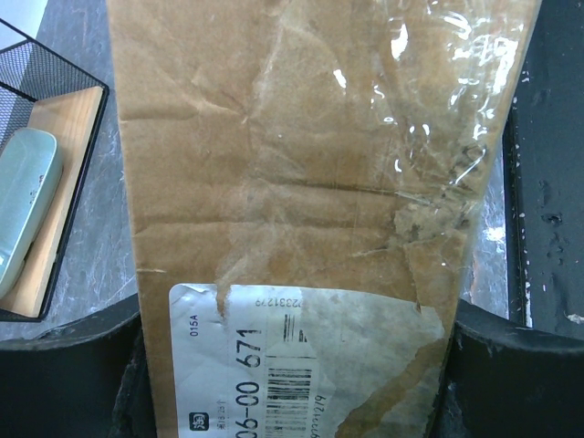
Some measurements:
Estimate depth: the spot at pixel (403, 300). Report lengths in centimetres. 7.5 centimetres
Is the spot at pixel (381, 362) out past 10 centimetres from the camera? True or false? false
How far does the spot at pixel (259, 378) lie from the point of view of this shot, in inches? 3.2 inches
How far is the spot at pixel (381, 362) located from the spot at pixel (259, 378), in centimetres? 2.8 centimetres
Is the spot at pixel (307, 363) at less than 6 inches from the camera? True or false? true
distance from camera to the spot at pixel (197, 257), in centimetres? 7.2 centimetres
